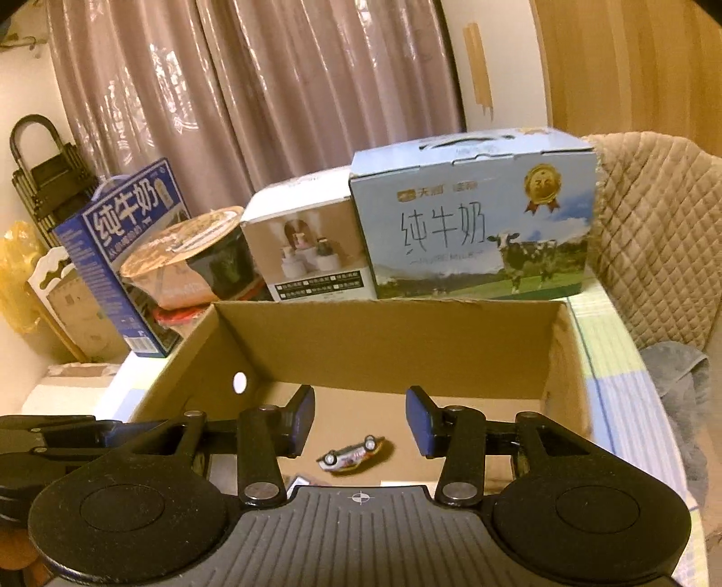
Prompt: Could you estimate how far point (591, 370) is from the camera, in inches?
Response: 11.9 inches

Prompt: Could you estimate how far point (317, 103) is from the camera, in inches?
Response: 43.6 inches

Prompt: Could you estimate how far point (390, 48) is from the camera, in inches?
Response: 36.1 inches

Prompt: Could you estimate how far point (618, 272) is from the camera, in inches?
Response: 16.5 inches

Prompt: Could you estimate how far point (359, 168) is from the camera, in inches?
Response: 12.8 inches

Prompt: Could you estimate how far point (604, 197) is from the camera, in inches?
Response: 14.5 inches

